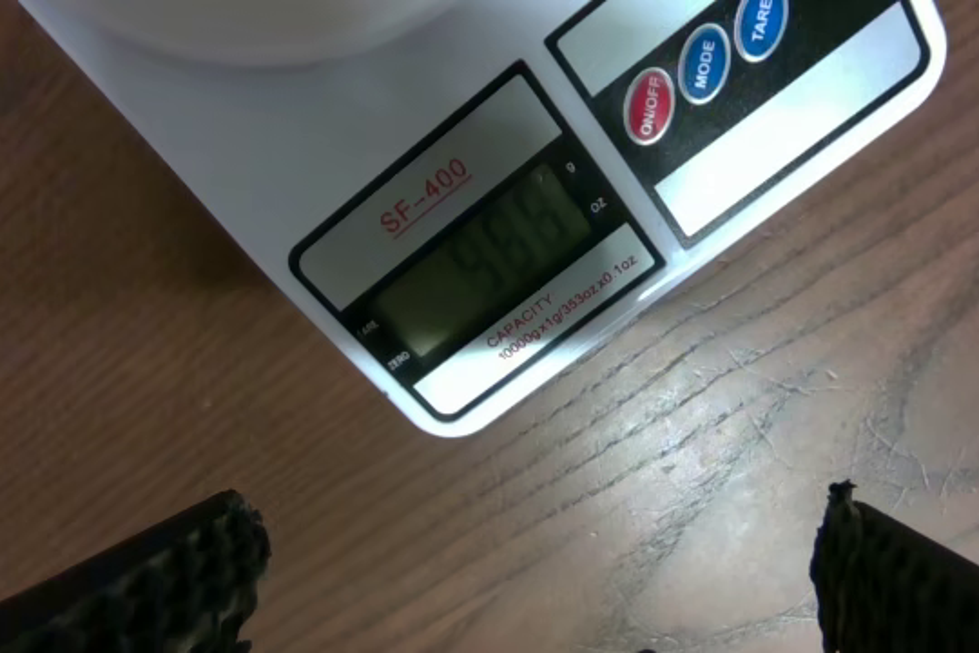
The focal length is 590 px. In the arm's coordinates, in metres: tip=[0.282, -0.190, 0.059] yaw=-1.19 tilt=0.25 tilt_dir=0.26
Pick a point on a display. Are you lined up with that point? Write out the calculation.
Display: pixel (497, 256)
Spot straight below the gripper: (532, 395)
Offset right in the image: about -0.009 m
Offset up in the image: about 0.040 m
Image right, in the arm's axes = (cos(yaw), sin(yaw)) = (cos(-1.19), sin(-1.19)) = (0.372, -0.928)
Image up, in the arm's axes = (-sin(yaw), cos(yaw)) = (0.928, 0.372)
Move = offset right * image right + offset up * image up = -0.009 * (0.372, -0.928) + 0.040 * (0.928, 0.372) = (0.034, 0.023) m
Target = tip + move = (0.282, -0.190) + (0.034, 0.023) = (0.316, -0.167) m
Length of the move = sqrt(0.034^2 + 0.023^2) = 0.041 m
Lined up (within 0.02 m)? 0.041 >= 0.02, so no
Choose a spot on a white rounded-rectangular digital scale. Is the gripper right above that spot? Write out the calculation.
White rounded-rectangular digital scale: pixel (477, 182)
Spot straight below the gripper: (532, 395)
Offset right in the image: about -0.013 m
Offset up in the image: about 0.057 m
Image right, in the arm's axes = (cos(yaw), sin(yaw)) = (cos(-1.19), sin(-1.19)) = (0.372, -0.928)
Image up, in the arm's axes = (-sin(yaw), cos(yaw)) = (0.928, 0.372)
Move = offset right * image right + offset up * image up = -0.013 * (0.372, -0.928) + 0.057 * (0.928, 0.372) = (0.048, 0.033) m
Target = tip + move = (0.282, -0.190) + (0.048, 0.033) = (0.330, -0.157) m
Length of the move = sqrt(0.048^2 + 0.033^2) = 0.058 m
Lined up (within 0.02 m)? 0.058 >= 0.02, so no
